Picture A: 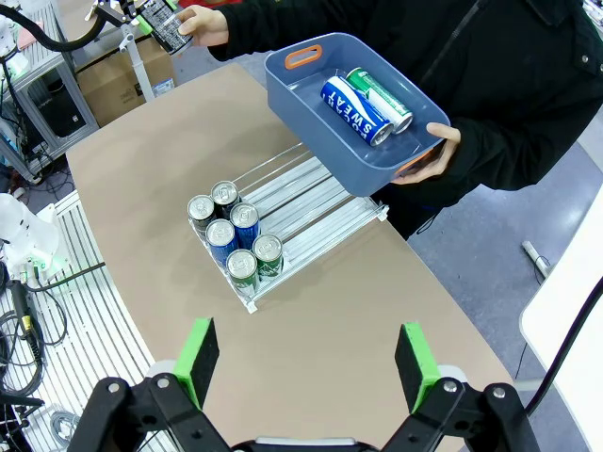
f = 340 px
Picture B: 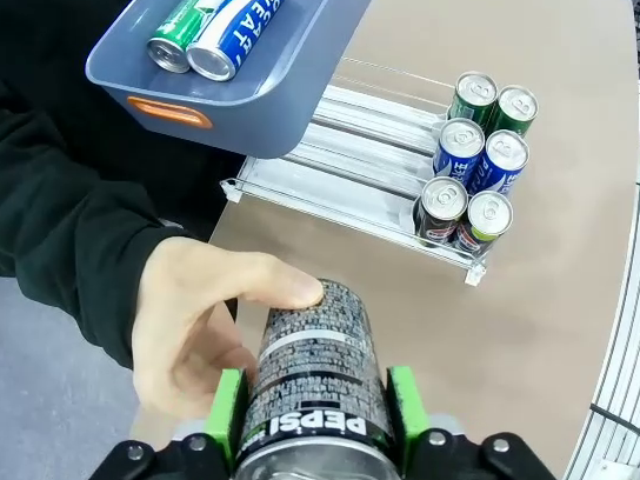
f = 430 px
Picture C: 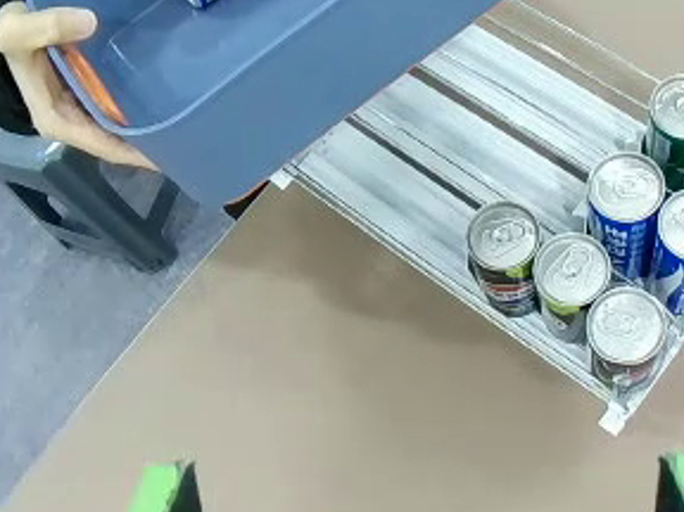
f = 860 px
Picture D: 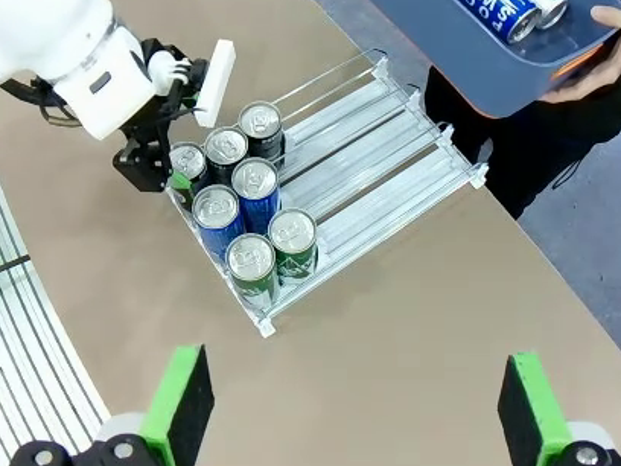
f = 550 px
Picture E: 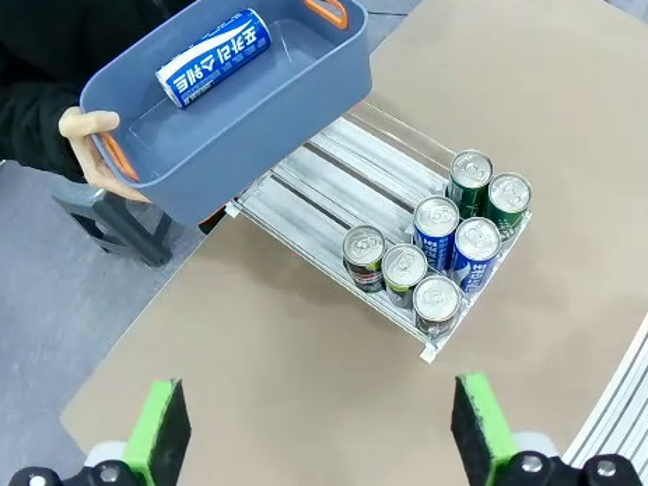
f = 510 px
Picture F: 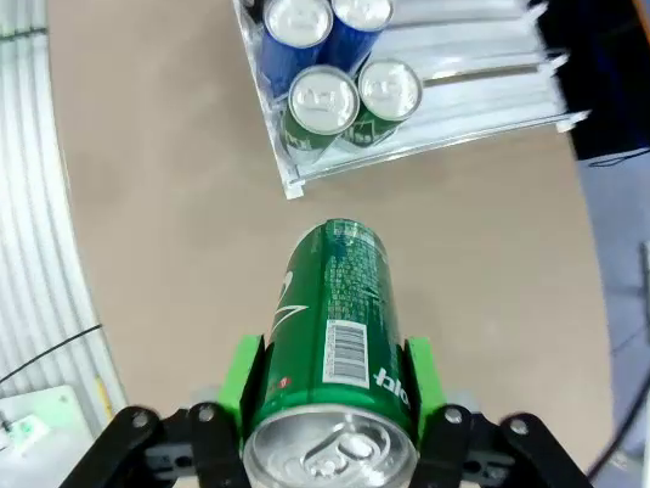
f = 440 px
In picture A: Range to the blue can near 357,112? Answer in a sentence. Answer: The z-distance from the camera to the blue can near 357,112 is 51.9 centimeters.
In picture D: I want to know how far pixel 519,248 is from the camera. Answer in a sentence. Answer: By my estimate, pixel 519,248 is 72.0 centimeters from the camera.
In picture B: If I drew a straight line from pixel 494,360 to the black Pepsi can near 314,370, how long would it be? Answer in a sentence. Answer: From pixel 494,360 to the black Pepsi can near 314,370 it is 46.0 centimeters.
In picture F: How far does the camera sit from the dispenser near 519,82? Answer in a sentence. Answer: The dispenser near 519,82 appears at a camera distance of 48.1 centimeters.
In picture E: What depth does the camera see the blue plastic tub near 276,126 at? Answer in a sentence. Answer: The camera sees the blue plastic tub near 276,126 at a depth of 45.5 centimeters.
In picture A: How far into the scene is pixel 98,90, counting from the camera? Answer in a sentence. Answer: Pixel 98,90 sits 158.4 centimeters from the camera.
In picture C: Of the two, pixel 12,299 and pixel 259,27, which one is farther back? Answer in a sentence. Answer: Measured from the camera, the farther of pixel 12,299 and pixel 259,27 is pixel 12,299.
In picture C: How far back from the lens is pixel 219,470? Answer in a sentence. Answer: The z-distance from the camera to pixel 219,470 is 69.7 centimeters.
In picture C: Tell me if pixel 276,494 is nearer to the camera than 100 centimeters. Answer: yes
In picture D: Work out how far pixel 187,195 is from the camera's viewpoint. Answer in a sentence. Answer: Pixel 187,195 lies at roughly 66.2 centimeters from the camera.
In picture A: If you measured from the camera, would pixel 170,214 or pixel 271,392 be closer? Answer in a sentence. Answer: Of pixel 170,214 and pixel 271,392, the one in front from the camera's view is pixel 271,392.
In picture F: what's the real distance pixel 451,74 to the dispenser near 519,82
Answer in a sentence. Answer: The estimated distance from the dispenser near 519,82 to pixel 451,74 is 9.7 centimeters.
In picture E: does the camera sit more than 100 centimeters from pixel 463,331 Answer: no
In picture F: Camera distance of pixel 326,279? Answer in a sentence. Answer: Measured from the camera, pixel 326,279 is 15.4 centimeters away.
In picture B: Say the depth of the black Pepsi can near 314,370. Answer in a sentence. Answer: The black Pepsi can near 314,370 sits 12.9 centimeters from the camera.
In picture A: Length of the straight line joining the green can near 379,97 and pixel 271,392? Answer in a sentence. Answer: Measured in 3D, the distance from the green can near 379,97 to pixel 271,392 is 57.2 centimeters.
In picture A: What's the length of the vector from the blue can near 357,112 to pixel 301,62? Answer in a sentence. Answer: The estimated distance from pixel 301,62 to the blue can near 357,112 is 14.9 centimeters.
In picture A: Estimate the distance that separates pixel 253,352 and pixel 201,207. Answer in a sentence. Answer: The distance of pixel 253,352 from pixel 201,207 is about 29.8 centimeters.
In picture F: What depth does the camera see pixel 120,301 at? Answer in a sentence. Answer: Relative to the camera, pixel 120,301 sits at a depth of 41.1 centimeters.
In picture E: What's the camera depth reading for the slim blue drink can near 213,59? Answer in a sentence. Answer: Measured from the camera, the slim blue drink can near 213,59 is 51.7 centimeters away.
